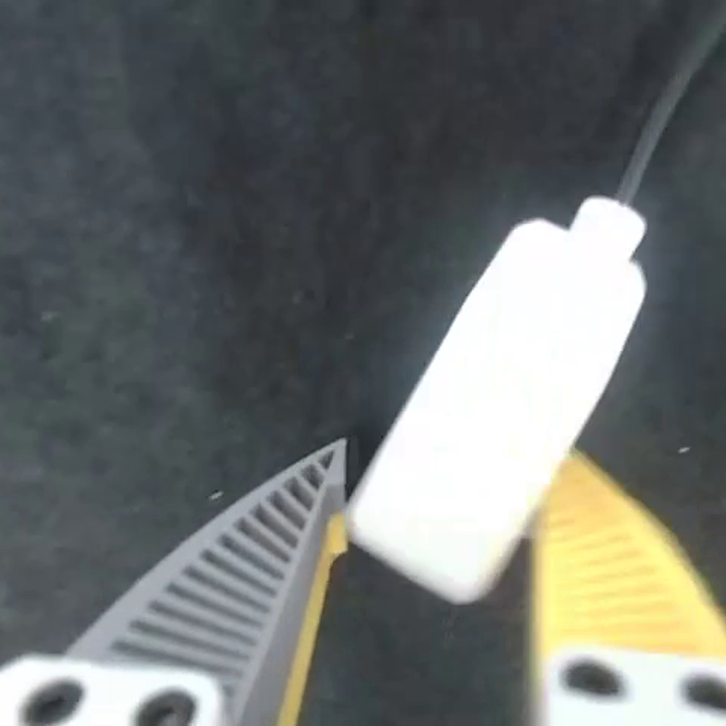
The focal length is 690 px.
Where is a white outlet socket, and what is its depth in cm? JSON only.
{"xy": [505, 401], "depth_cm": 9.9}
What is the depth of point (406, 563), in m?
0.104
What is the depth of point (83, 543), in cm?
12.8
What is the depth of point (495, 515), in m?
0.101
